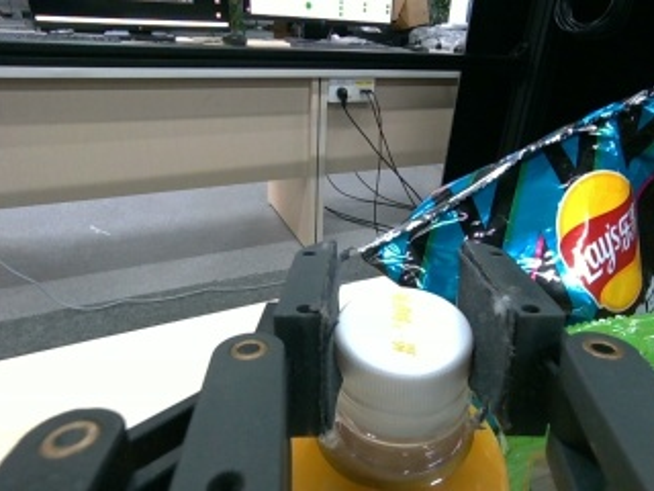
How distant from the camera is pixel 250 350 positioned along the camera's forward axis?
7.3 cm

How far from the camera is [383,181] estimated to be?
1954 mm

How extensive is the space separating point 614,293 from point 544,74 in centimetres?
120.8

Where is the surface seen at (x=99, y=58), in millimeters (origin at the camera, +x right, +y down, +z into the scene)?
(-404, -334, 821)

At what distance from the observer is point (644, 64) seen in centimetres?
97.3

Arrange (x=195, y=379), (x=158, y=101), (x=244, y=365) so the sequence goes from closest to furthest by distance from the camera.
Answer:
(x=244, y=365) → (x=195, y=379) → (x=158, y=101)

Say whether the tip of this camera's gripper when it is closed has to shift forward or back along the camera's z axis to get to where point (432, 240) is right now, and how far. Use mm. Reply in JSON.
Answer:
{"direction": "forward", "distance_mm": 62}

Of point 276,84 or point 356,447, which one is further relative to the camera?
point 276,84

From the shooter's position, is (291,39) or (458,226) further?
(291,39)

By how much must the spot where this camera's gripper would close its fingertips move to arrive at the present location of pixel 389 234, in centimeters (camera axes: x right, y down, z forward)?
(0.6, -1.2, 6.3)

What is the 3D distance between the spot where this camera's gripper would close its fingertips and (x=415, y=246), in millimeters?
65

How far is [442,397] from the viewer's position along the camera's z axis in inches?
3.17

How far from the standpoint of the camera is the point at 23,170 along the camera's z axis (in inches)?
51.94

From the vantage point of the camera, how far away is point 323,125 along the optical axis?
158.4 cm

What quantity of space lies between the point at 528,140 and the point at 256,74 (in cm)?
88.5

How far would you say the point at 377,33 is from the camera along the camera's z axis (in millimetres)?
1823

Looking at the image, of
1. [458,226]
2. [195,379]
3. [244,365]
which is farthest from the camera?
[195,379]

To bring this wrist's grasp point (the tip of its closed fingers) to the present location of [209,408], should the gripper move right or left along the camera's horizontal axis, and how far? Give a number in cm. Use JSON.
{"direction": "left", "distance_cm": 3.4}

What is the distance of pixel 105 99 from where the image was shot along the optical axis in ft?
4.38

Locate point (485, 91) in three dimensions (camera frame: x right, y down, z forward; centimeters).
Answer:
(45.1, -43.9, 122.5)

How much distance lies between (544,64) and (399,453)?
131.5 centimetres

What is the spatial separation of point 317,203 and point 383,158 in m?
0.31

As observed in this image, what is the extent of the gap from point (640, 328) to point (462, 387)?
0.11m

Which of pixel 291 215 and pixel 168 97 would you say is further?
pixel 291 215

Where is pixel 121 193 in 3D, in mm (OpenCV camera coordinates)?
(-656, -168, 1480)

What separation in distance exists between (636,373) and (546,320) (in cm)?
1.5

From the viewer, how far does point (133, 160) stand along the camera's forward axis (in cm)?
145.1
